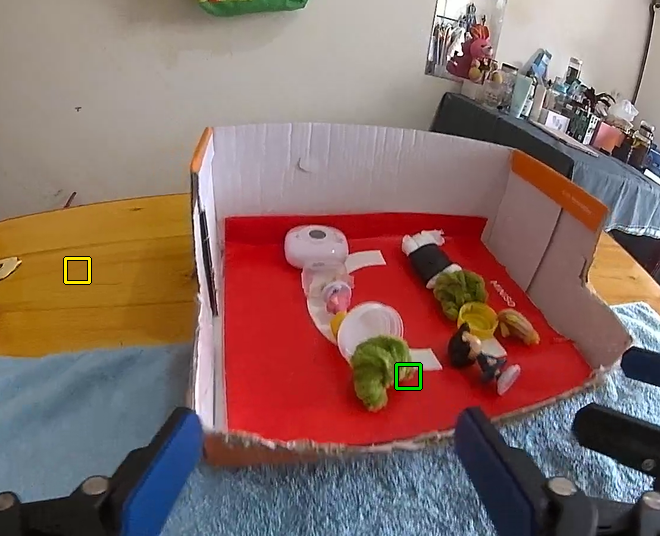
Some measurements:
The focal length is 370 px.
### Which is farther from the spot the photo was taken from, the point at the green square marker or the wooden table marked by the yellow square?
the wooden table marked by the yellow square

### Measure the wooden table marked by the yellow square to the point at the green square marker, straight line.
30.1 cm

